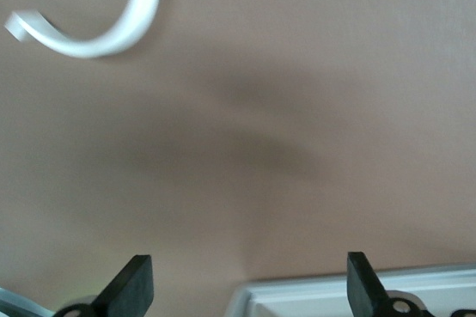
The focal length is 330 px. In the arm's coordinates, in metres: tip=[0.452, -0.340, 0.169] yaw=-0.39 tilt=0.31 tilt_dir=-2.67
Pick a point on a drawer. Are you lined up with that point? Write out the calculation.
Drawer: at (463, 293)
Spot straight below the gripper: (297, 143)
Gap right in the image: about 0.160 m
Gap up in the image: about -0.126 m
Image right, in the arm's axes = (cos(yaw), sin(yaw)) = (cos(-0.39), sin(-0.39)) = (0.925, -0.380)
Image up, in the arm's axes = (-sin(yaw), cos(yaw)) = (0.380, 0.925)
Move = gap right * image right + gap up * image up = 0.160 * (0.925, -0.380) + (-0.126) * (0.380, 0.925) = (0.100, -0.177) m
Goal = tip + move = (0.452, -0.340) + (0.100, -0.177) = (0.552, -0.517) m
Distance to move = sqrt(0.100^2 + (-0.177)^2) = 0.203 m
Lined up (within 0.02 m)? 0.203 >= 0.02, so no
